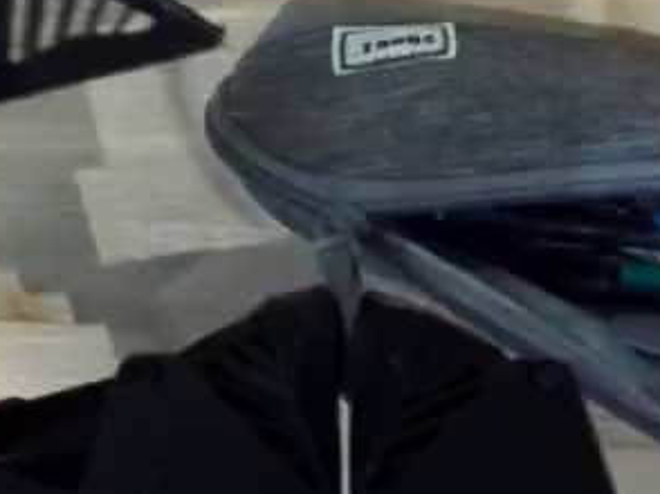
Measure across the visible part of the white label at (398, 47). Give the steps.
True size: about 3.7 cm
Edge pixels: (332, 52), (455, 44)
Size in pixels = sqrt((455 - 332)^2 + (52 - 44)^2) = 123 px
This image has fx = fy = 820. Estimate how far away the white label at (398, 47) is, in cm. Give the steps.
Depth = focal length * true size / size in pixels = 820 * 3.7 / 123 = 24.7 cm
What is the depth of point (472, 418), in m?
0.129
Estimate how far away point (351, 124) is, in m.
0.227
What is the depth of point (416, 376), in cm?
14.2
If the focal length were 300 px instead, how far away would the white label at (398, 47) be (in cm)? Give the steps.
Depth = focal length * true size / size in pixels = 300 * 3.7 / 123 = 9.0 cm
